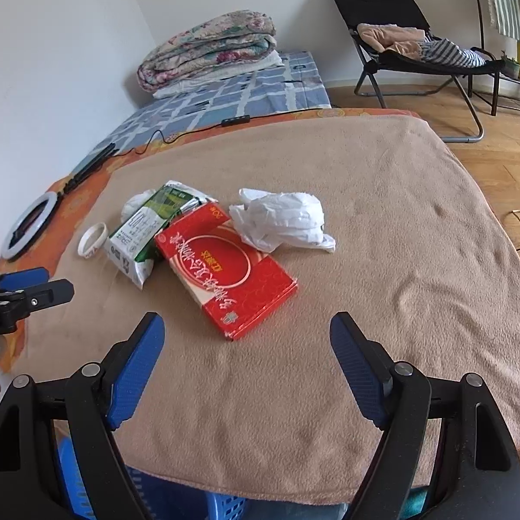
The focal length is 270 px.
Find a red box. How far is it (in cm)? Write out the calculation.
Position in the image: (234, 280)
Opposite edges: (190, 292), (249, 245)
Size in the image = √((249 − 190)² + (292 − 245)²) = 75 px
Real size ≈ 6.9 cm
Distance = focal length × real size ÷ size in the image = 270 × 6.9 ÷ 75 = 24.8 cm
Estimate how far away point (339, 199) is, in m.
0.305
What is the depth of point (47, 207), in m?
0.555
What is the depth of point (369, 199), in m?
0.293
